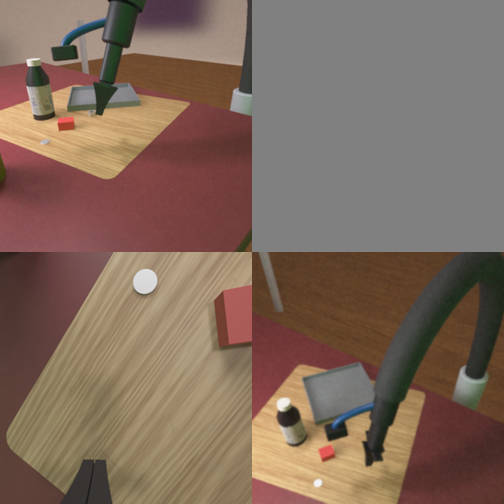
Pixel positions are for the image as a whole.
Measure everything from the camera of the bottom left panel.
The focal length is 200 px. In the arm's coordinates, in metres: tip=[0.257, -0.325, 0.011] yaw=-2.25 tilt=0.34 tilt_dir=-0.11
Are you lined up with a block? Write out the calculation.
Block: at (247, 314)
Going straight down, the gripper lands at: (117, 428)
Error right in the image ≈ 0.084 m
Error up in the image ≈ 0.084 m
Image right, in the arm's axes = (cos(yaw), sin(yaw)) = (cos(-2.25), sin(-2.25)) = (-0.628, -0.778)
Image up, in the arm's axes = (-sin(yaw), cos(yaw)) = (0.778, -0.628)
Move = error right · image right + error up · image up = 0.084 · (-0.628, -0.778) + 0.084 · (0.778, -0.628) = (0.013, -0.118) m
New position = tip + move = (0.257, -0.325) + (0.013, -0.118) = (0.270, -0.443) m
Distance to move = √(0.013² + (-0.118)²) = 0.119 m
Lined up (within 0.02 m)? 0.119 ≥ 0.02, so no
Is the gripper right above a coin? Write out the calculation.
Coin: at (145, 281)
Going straight down, the gripper lands at: (117, 428)
Error right in the image ≈ 0.020 m
Error up in the image ≈ 0.115 m
Image right, in the arm's axes = (cos(yaw), sin(yaw)) = (cos(-2.25), sin(-2.25)) = (-0.628, -0.778)
Image up, in the arm's axes = (-sin(yaw), cos(yaw)) = (0.778, -0.628)
Move = error right · image right + error up · image up = 0.020 · (-0.628, -0.778) + 0.115 · (0.778, -0.628) = (0.077, -0.088) m
New position = tip + move = (0.257, -0.325) + (0.077, -0.088) = (0.334, -0.413) m
Distance to move = √(0.077² + (-0.088)²) = 0.117 m
Lined up (within 0.02 m)? 0.117 ≥ 0.02, so no
